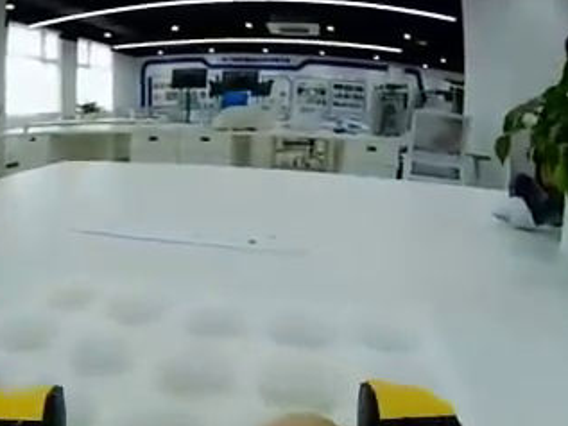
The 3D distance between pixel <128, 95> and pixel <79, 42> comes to 4.1 ft.
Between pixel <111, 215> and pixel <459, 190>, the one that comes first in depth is pixel <111, 215>.
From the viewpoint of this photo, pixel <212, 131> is 8.6 ft away.
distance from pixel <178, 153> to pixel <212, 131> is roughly 1.0 ft
